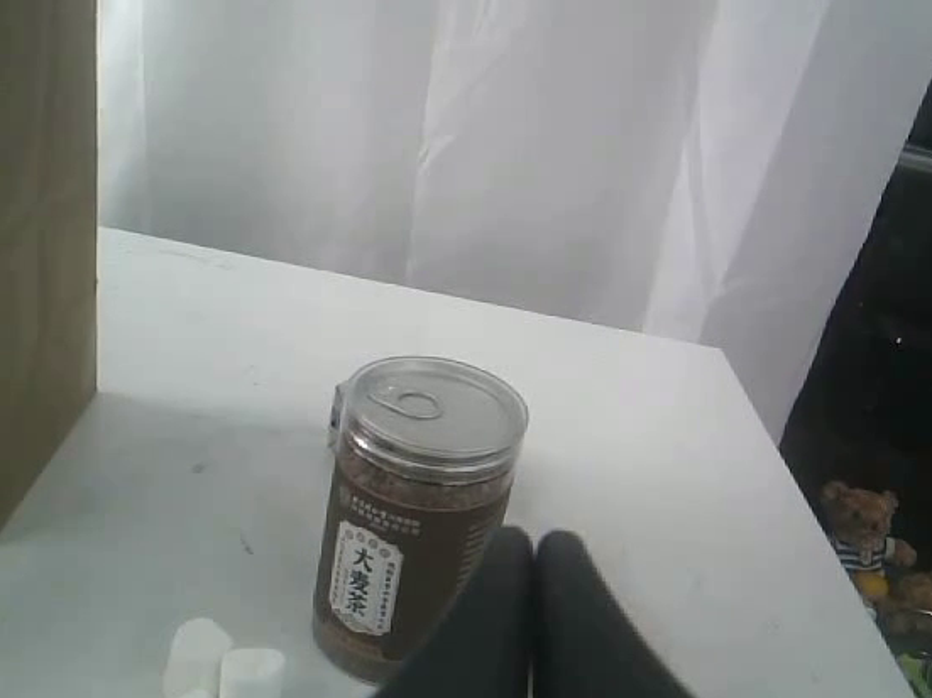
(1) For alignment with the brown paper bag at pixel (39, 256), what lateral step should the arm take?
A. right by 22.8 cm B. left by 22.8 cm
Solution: B. left by 22.8 cm
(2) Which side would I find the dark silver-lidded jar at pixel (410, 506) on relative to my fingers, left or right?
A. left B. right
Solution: A. left
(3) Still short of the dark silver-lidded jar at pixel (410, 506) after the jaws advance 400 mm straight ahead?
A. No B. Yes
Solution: A. No
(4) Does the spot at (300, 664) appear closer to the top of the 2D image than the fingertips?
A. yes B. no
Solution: B. no
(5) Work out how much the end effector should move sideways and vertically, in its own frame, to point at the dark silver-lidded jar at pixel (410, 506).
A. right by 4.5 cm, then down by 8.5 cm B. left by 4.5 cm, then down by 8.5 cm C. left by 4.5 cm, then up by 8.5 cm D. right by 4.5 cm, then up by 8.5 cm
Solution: B. left by 4.5 cm, then down by 8.5 cm
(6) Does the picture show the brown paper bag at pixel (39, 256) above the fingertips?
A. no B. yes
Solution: B. yes
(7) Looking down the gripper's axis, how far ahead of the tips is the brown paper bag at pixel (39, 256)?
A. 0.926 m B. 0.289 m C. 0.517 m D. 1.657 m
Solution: B. 0.289 m
